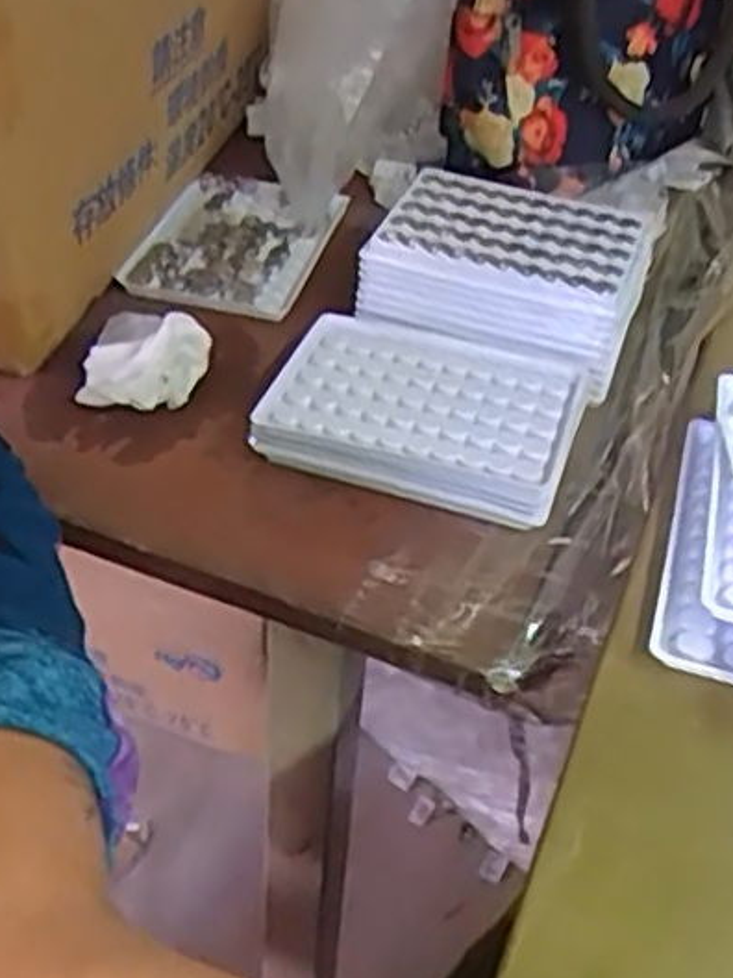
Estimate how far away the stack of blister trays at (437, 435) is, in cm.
51.3
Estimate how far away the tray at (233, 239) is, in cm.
62.5
